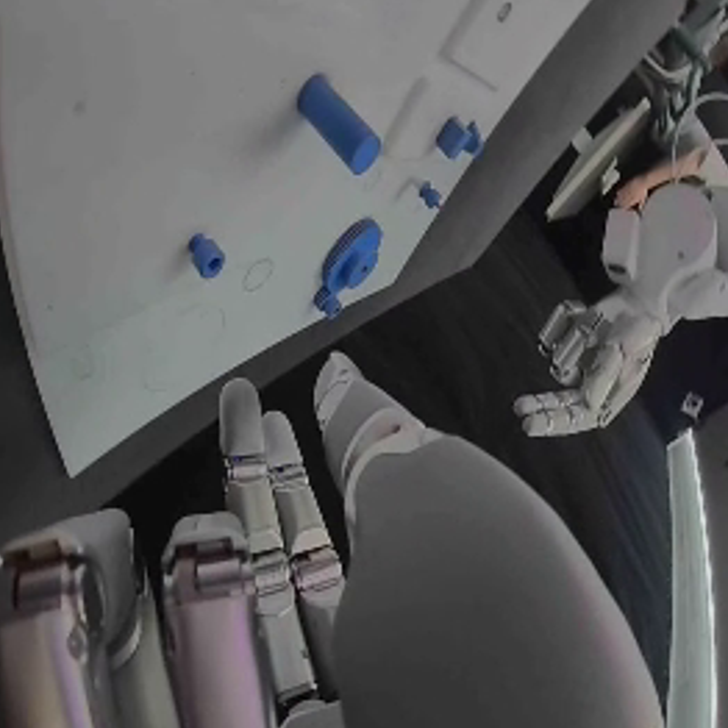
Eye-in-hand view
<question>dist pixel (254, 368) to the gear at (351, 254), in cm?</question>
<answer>~12.0 cm</answer>
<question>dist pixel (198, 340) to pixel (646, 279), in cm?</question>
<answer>~36.5 cm</answer>
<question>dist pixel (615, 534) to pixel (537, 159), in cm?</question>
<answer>~131.2 cm</answer>
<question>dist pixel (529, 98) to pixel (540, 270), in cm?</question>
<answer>~201.1 cm</answer>
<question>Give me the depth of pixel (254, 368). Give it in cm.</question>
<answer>Looks like 33.7 cm.</answer>
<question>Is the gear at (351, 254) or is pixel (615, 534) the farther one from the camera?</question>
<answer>Pixel (615, 534), by depth.</answer>
